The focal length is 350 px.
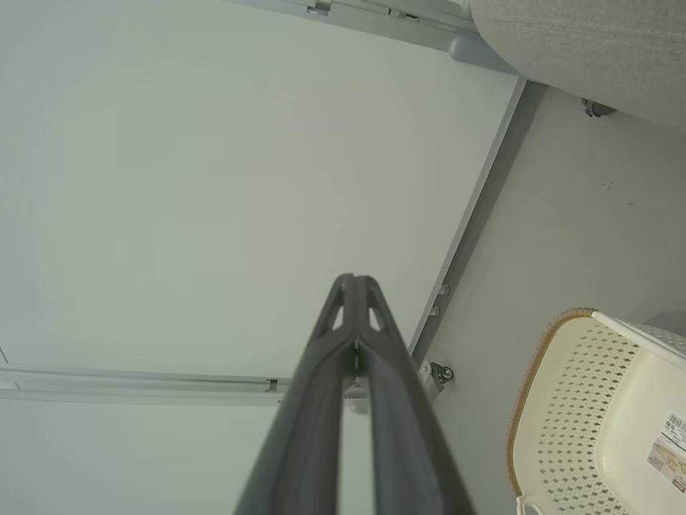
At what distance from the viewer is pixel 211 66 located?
2.198ft

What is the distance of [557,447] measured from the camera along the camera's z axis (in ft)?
1.681

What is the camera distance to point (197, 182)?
2.557 feet

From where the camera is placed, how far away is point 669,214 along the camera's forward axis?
481 mm

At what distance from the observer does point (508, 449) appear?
50.3 centimetres

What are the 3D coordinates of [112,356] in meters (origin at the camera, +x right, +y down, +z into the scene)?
(-0.705, 0.302, 1.036)

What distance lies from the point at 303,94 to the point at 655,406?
775 mm

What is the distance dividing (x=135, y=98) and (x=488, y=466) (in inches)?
43.34

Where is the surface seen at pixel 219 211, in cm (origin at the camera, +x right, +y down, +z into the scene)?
(-28.6, -10.7, 82.1)

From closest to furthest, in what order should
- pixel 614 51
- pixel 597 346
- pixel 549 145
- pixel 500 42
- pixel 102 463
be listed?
1. pixel 614 51
2. pixel 500 42
3. pixel 597 346
4. pixel 549 145
5. pixel 102 463

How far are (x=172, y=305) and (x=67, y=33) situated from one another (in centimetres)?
62.5

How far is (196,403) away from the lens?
1016 mm

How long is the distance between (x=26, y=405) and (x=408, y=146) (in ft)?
4.125

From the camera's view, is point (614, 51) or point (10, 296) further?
point (10, 296)

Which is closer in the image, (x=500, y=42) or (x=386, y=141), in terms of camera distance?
(x=500, y=42)

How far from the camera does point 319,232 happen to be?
2.869 ft

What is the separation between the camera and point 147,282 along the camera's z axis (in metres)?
0.903

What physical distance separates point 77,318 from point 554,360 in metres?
1.141

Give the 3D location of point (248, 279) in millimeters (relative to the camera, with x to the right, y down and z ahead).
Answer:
(-252, 58, 929)

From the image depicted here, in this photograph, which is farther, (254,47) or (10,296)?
(10,296)

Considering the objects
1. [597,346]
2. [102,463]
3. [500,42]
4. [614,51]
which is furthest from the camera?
[102,463]

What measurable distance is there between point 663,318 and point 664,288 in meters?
0.043

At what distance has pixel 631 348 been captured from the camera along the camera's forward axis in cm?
47.0
